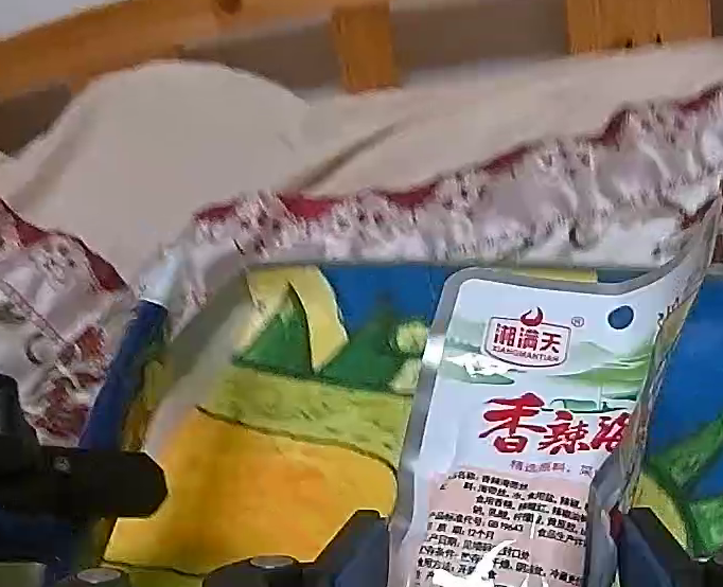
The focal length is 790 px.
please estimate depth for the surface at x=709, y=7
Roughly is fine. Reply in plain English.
The estimated depth of the surface at x=709, y=7 from the camera is 22 inches.
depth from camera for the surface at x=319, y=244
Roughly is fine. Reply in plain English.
In this image, the depth of the surface at x=319, y=244 is roughly 20 inches.
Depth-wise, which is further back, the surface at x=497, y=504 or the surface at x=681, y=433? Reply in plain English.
Looking at the surface at x=497, y=504 and the surface at x=681, y=433, the one further back is the surface at x=681, y=433.
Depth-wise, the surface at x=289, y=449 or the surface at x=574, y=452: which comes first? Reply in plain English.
Of the two, the surface at x=289, y=449 and the surface at x=574, y=452, the one nearest the camera is the surface at x=574, y=452.
